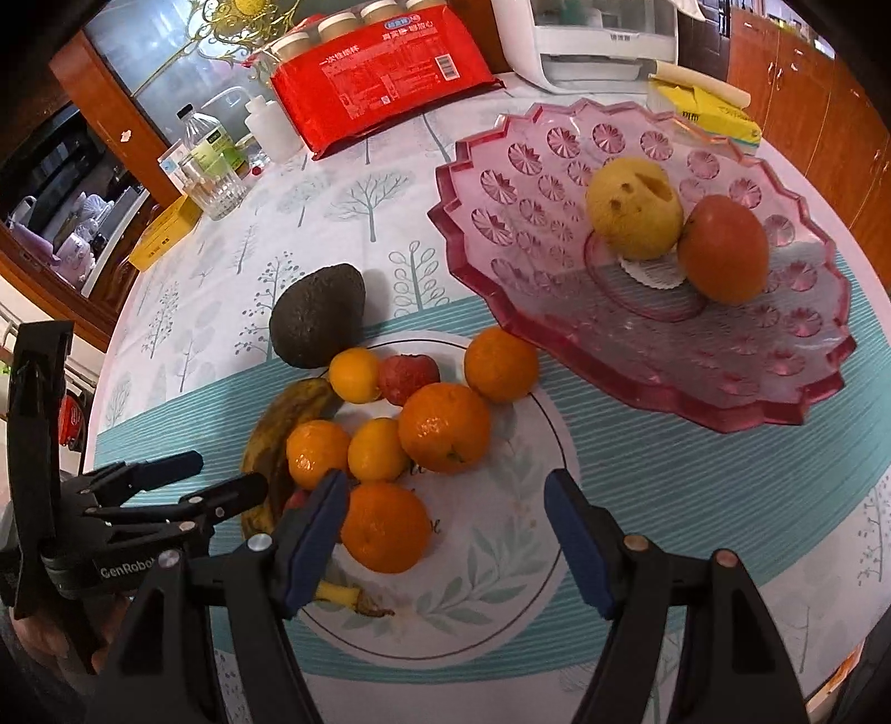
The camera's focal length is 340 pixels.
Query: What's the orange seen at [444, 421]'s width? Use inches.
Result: I'd say 1.7 in.
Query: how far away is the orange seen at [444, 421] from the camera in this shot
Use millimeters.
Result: Around 149 mm.
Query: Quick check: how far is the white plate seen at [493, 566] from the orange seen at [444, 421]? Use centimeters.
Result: It's about 8.0 cm.
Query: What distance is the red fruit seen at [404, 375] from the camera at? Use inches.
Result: Looks like 6.9 in.
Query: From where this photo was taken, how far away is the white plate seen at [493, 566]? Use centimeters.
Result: The white plate seen at [493, 566] sits about 15.3 cm away.
